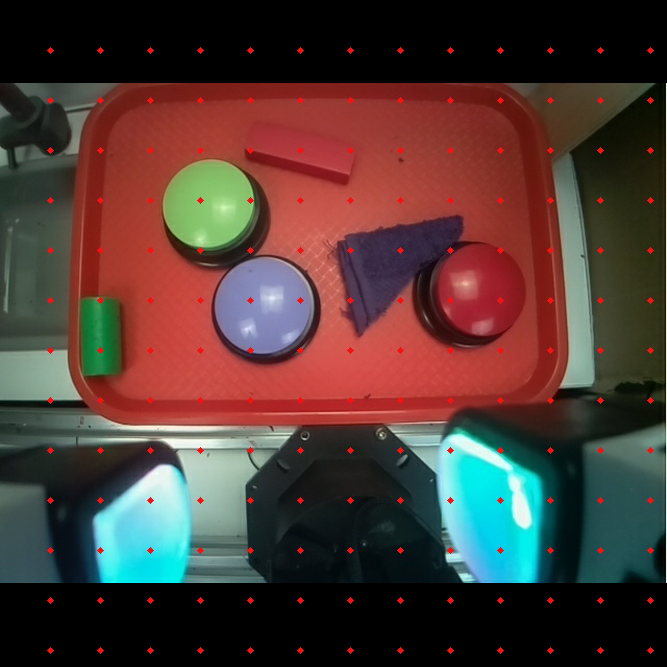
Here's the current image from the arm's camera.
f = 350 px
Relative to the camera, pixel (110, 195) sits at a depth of 29 cm.
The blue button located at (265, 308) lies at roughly 25 cm from the camera.
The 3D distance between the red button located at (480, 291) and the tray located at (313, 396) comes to 15 cm.
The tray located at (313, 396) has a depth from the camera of 28 cm.
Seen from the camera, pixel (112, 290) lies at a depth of 28 cm.
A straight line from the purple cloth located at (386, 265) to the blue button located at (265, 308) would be 10 cm long.
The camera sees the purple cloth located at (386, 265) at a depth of 27 cm.
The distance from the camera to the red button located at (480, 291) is 25 cm.
